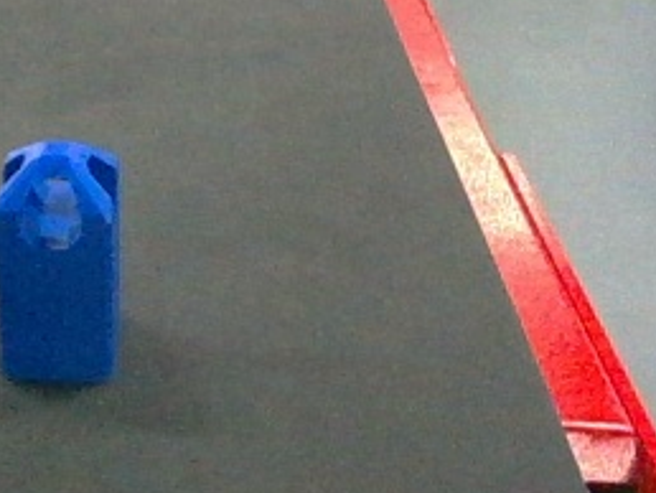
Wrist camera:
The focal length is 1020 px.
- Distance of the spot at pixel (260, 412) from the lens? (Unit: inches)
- 16.1 in.
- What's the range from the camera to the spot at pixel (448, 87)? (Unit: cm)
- 69.7 cm.
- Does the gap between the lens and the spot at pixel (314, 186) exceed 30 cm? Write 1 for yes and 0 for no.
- 1
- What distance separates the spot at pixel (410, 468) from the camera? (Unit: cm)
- 39.6 cm.
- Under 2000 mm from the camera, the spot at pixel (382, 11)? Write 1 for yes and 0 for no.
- 1
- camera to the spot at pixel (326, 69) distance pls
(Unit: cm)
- 70.1 cm.
